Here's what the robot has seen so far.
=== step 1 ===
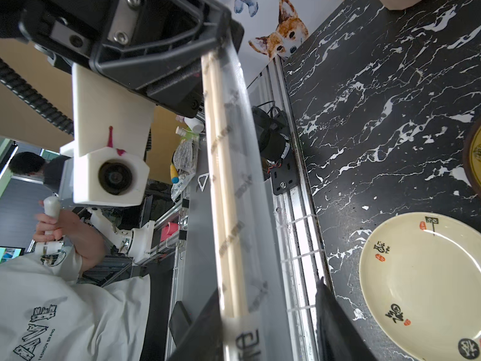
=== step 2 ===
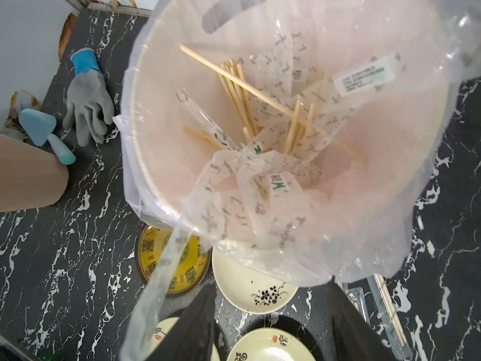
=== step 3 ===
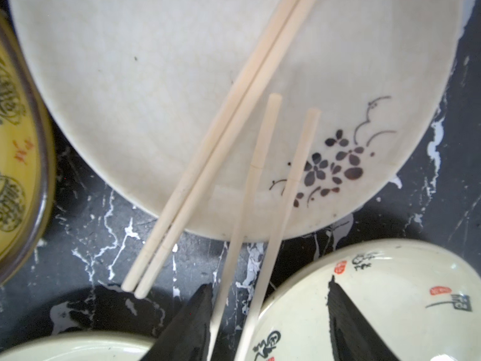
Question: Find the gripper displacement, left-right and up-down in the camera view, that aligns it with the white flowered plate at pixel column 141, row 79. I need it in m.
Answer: left 0.057 metres and up 0.081 metres

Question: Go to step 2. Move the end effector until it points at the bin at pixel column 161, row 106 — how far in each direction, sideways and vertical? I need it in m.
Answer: left 0.088 metres and up 0.059 metres

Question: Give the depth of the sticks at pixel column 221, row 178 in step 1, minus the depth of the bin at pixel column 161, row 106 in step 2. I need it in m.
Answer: -0.077 metres

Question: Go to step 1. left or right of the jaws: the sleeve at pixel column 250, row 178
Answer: left

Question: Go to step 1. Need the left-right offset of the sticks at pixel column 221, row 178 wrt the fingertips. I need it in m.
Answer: left 0.024 metres

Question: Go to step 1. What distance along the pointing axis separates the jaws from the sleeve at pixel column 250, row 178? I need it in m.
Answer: 0.012 metres

